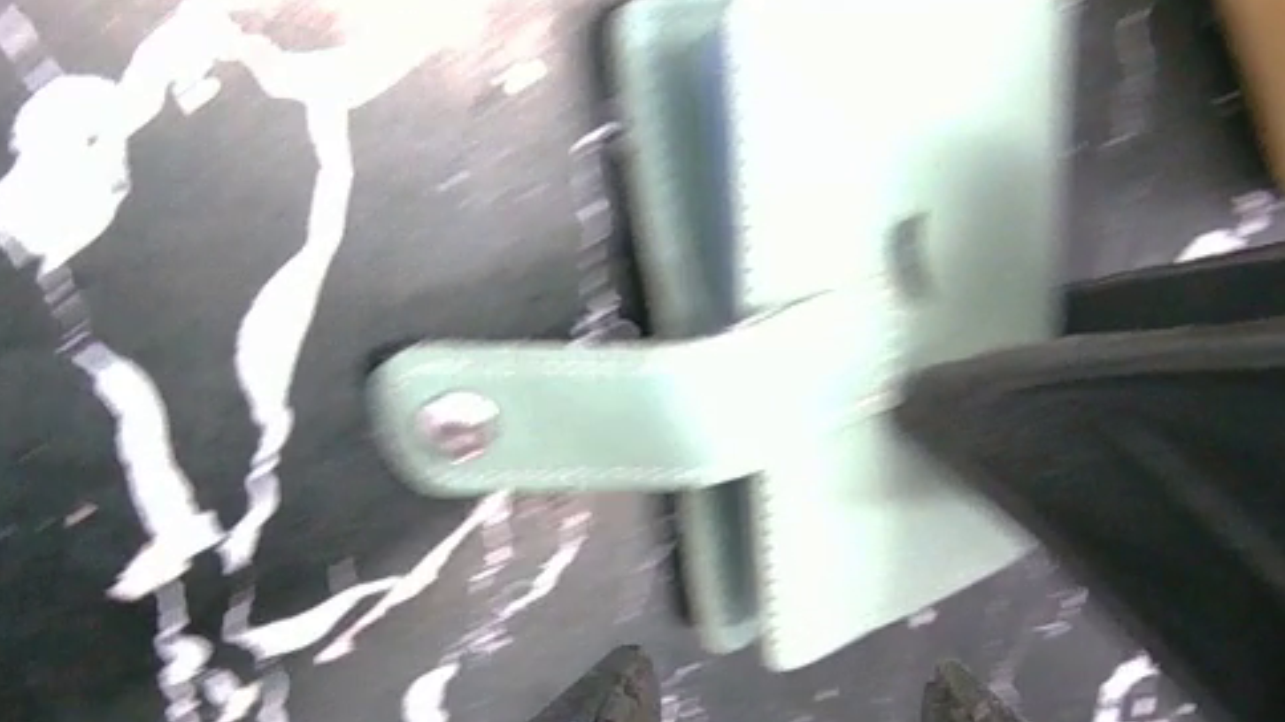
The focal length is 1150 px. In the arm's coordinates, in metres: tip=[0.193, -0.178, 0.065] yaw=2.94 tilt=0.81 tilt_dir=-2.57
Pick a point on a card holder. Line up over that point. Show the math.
Card holder: pixel (842, 99)
Spot straight below the gripper: (601, 558)
Offset right in the picture ≈ 0.028 m
Offset up in the picture ≈ 0.070 m
Picture right, in the arm's axes = (cos(yaw), sin(yaw)) = (cos(2.94), sin(2.94)) = (-0.980, 0.200)
Picture up, in the arm's axes = (-sin(yaw), cos(yaw)) = (-0.200, -0.980)
Move = offset right × picture right + offset up × picture up = 0.028 × (-0.980, 0.200) + 0.070 × (-0.200, -0.980) = (-0.041, -0.063) m
Goal = tip + move = (0.193, -0.178) + (-0.041, -0.063) = (0.152, -0.241) m
Length of the move = √((-0.041)² + (-0.063)²) = 0.075 m
Lined up before the move (within 0.02 m)? 0.075 ≥ 0.02, so no
